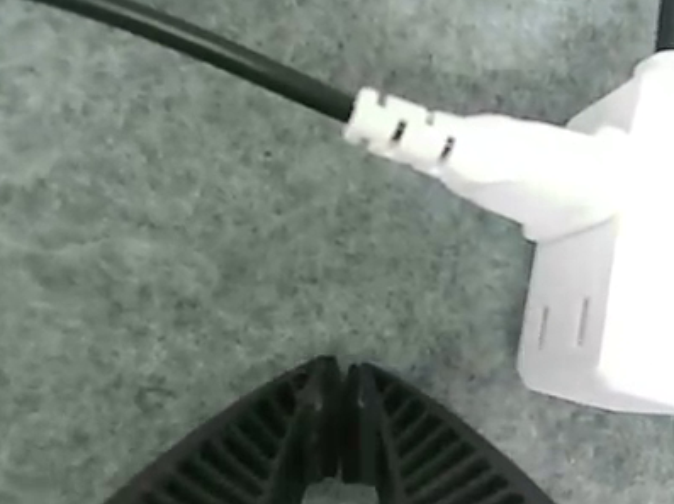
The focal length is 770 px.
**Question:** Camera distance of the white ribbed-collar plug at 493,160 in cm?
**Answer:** 11.4 centimetres

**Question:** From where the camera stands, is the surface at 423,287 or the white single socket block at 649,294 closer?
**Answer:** the white single socket block at 649,294

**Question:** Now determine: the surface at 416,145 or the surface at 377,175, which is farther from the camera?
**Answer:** the surface at 377,175

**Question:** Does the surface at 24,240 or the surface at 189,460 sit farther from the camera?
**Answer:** the surface at 24,240

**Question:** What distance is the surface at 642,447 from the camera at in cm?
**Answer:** 14.3 centimetres

